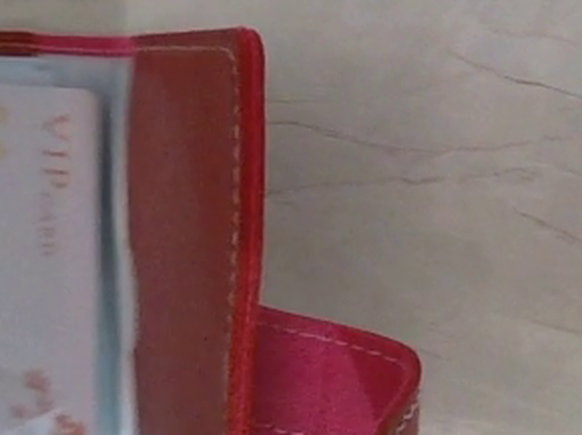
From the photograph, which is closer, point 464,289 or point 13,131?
point 464,289

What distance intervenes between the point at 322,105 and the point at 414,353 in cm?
5.4

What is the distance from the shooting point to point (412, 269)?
0.16 metres

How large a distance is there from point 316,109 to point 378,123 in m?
0.01

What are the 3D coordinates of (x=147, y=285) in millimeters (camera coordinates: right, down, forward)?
(-29, 14, 167)

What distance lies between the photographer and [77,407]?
7.04 inches

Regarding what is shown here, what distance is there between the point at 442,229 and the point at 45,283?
0.09m

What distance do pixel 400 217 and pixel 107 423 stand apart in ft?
0.26

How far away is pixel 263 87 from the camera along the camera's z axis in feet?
0.53

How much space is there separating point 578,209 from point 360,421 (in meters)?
0.06

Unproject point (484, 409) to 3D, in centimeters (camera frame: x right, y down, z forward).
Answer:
(3.9, 3.9, 15.6)

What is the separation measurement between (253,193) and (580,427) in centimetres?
7.9

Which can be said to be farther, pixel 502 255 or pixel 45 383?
pixel 45 383

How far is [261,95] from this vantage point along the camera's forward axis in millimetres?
158

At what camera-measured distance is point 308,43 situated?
0.16 metres

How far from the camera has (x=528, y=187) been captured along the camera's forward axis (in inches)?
5.79

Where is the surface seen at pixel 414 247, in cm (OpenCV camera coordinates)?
(2.5, 0.6, 15.7)

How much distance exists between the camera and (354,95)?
15.8 centimetres

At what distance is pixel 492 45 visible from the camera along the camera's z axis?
0.15 metres

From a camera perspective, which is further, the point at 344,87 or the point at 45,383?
the point at 45,383

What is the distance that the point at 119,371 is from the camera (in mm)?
175
